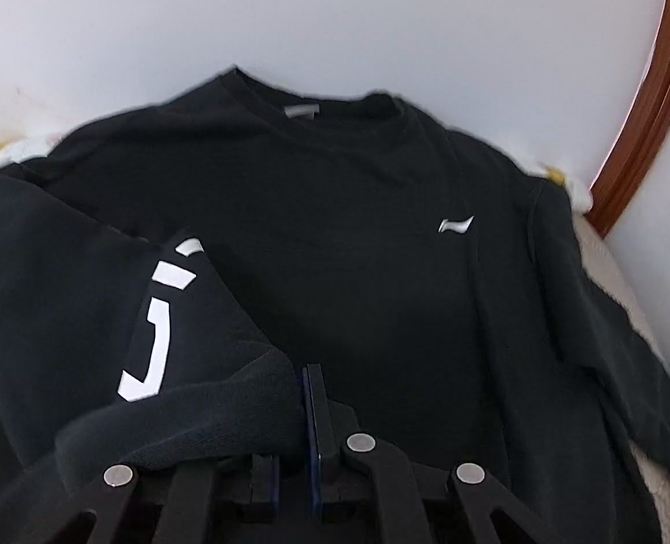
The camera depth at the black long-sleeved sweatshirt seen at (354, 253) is 28.7 cm.
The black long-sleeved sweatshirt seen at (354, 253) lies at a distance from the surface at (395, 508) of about 23.9 cm.
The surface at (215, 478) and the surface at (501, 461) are 19.2 cm apart.
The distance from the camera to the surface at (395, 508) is 5.6 cm.
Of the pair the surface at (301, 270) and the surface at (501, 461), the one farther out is the surface at (301, 270).
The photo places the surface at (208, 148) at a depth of 29.8 cm.
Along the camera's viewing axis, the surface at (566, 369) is 24.8 cm out.
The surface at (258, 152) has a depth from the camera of 31.4 cm.
